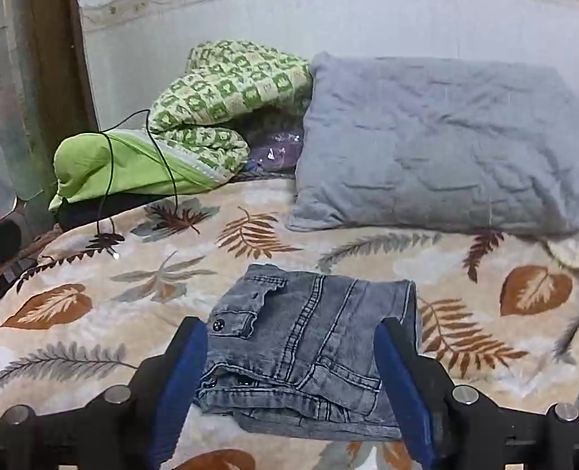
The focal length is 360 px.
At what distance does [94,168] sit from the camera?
26.67 inches

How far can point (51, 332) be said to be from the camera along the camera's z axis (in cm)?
42.3

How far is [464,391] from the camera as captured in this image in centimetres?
8.0

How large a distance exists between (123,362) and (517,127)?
2.371 feet

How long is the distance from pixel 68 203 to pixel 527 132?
0.931m

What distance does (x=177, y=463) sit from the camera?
28.4 cm

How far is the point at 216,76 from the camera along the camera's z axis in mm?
746

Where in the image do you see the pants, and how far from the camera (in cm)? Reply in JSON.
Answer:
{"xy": [310, 343], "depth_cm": 35.2}

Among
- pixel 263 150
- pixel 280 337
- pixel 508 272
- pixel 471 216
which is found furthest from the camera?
pixel 263 150

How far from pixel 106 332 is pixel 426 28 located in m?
1.015

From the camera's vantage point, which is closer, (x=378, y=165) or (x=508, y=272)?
(x=508, y=272)

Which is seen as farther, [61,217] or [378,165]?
[61,217]

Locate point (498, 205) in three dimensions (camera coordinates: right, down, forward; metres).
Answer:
(0.352, -0.048, 0.538)

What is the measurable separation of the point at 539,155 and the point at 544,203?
0.086m

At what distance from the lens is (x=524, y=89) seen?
1.881ft

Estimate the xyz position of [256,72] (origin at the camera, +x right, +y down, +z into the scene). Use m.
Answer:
(-0.074, -0.362, 0.751)

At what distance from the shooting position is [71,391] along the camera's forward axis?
1.134 ft

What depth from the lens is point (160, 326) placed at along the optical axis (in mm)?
434
